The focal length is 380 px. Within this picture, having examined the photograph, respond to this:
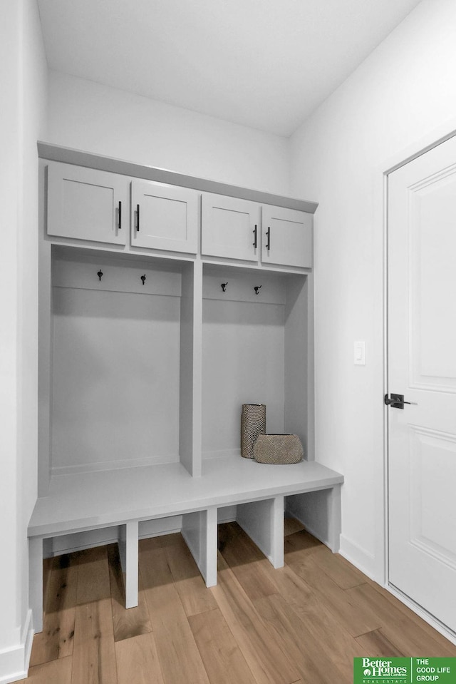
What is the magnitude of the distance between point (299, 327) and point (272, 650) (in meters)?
1.69

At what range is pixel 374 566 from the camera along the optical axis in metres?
1.91

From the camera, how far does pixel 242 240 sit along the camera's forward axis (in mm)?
2258

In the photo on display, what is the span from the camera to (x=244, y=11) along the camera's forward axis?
1783mm

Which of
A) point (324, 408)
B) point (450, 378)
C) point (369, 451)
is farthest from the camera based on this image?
point (324, 408)

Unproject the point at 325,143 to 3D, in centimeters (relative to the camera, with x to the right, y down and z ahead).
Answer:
(61, -124, 236)

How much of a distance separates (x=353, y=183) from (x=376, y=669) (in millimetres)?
2196

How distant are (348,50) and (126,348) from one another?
2.04 meters

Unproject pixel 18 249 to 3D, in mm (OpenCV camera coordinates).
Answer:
(-754, -333, 1360)

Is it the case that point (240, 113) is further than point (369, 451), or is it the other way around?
point (240, 113)

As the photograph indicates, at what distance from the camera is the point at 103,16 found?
1812mm

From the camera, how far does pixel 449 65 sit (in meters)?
1.57

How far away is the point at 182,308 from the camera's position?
2379 millimetres

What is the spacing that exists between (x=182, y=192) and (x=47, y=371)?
3.90 feet

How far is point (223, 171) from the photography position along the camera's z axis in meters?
2.57

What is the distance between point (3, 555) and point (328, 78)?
2.79m

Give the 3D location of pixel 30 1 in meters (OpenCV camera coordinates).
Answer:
(-0.83, -1.42, 1.58)

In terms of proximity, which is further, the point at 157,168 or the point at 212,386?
the point at 212,386

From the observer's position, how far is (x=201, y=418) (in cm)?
224

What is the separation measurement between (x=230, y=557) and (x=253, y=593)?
1.05 feet

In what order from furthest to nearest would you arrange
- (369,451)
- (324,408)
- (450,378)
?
(324,408), (369,451), (450,378)

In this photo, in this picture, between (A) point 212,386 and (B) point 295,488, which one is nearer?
(B) point 295,488

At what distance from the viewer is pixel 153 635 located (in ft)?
5.03
